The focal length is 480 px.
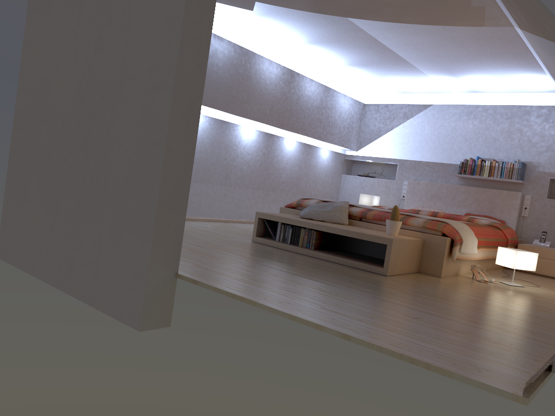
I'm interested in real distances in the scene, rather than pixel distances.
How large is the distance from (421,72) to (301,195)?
8.28 ft

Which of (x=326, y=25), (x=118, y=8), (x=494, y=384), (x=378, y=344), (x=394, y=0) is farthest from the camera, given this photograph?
(x=326, y=25)

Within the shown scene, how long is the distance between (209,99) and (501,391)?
15.2 feet

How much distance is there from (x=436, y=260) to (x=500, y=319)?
144 cm

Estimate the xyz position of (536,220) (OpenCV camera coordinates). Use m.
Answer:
(3.51, 0.17, 6.51)

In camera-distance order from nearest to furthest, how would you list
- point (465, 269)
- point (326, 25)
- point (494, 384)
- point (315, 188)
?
point (494, 384) → point (465, 269) → point (326, 25) → point (315, 188)

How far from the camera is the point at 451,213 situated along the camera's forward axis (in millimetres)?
7142

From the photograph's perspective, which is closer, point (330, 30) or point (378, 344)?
point (378, 344)

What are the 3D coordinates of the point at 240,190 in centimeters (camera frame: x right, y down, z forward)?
(-50, -23, 654)

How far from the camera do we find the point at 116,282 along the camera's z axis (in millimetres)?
2858

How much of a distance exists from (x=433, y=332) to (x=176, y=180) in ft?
5.20

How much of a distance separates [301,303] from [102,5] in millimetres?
2303

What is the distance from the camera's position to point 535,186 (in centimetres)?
655

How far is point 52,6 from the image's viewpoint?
3575 millimetres

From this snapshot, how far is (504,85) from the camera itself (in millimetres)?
6504

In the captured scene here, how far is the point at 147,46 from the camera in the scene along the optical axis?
9.17 feet

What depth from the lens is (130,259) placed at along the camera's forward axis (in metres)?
2.78

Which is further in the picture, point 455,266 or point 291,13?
point 291,13

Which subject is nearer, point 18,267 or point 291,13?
point 18,267

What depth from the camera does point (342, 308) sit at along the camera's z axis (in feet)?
8.41

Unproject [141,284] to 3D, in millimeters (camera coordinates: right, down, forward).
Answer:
(-763, 431, 2701)

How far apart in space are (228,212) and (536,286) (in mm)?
3687

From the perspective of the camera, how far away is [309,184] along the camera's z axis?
776cm
